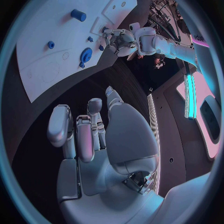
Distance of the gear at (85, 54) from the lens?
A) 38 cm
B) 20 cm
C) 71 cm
B)
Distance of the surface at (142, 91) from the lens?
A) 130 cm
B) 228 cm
B)
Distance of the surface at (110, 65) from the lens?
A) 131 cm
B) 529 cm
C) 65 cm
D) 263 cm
C)
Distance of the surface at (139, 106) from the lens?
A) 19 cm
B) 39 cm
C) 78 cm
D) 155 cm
D)
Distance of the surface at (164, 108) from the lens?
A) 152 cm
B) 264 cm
A)
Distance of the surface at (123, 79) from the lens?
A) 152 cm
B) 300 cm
A)
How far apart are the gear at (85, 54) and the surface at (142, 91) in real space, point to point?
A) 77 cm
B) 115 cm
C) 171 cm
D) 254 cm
D)
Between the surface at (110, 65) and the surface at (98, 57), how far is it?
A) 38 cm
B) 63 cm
A)
